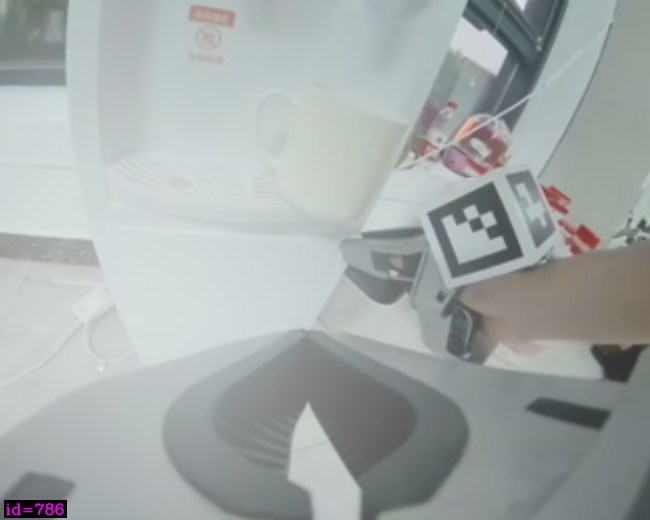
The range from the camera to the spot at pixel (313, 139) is 0.150 meters.
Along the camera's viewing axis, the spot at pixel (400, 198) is 0.730 meters out.
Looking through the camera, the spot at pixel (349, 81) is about 0.182 meters away.
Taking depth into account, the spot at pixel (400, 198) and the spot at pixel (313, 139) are 0.637 meters apart.
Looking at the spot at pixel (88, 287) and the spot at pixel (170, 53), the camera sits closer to the spot at pixel (170, 53).
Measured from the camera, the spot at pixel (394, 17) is 0.149 meters away.
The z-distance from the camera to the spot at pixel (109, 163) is 0.148 meters.
